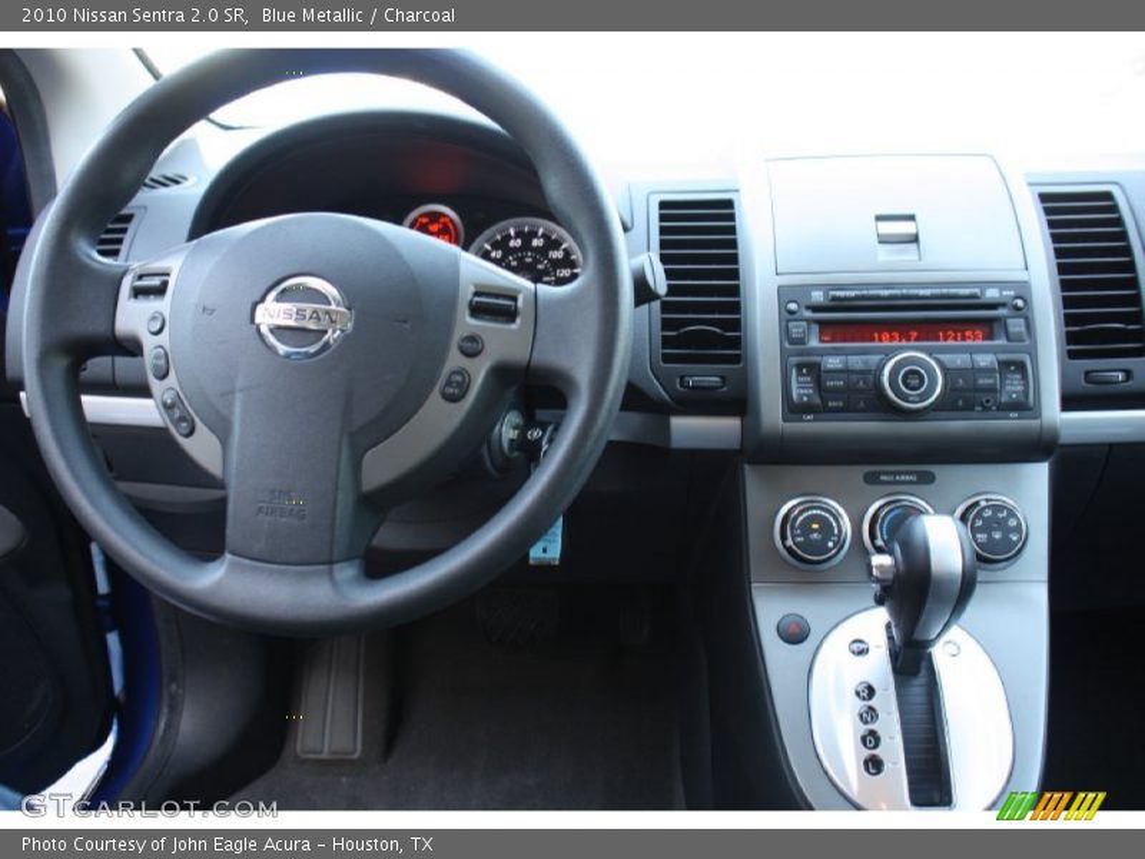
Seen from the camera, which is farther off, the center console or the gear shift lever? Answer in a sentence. The center console is further.
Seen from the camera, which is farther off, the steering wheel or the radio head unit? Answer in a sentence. The radio head unit is further.
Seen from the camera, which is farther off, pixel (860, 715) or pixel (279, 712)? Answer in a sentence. Pixel (279, 712) is further.
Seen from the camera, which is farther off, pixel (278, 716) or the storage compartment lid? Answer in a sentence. Pixel (278, 716) is further.
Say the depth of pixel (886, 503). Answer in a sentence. Pixel (886, 503) sits about 90.2 centimetres away.
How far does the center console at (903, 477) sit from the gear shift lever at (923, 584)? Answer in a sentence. They're about 16.2 centimetres apart.
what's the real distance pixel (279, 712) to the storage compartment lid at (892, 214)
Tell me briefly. Looks like 77.9 centimetres.
